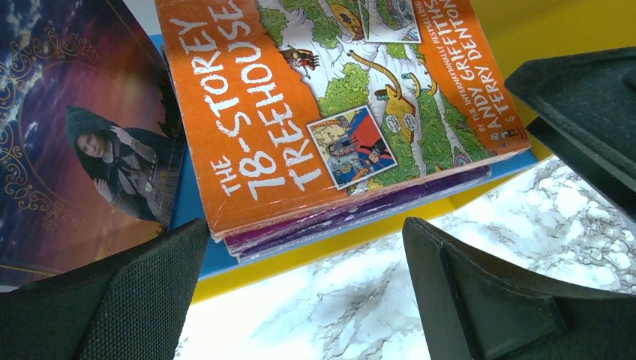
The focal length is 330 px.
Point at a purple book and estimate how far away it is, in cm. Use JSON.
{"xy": [394, 202], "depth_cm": 21.0}
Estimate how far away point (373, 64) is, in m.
0.19
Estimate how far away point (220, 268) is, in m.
0.20
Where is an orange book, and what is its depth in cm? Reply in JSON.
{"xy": [345, 101], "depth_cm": 17.8}
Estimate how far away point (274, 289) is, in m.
0.34
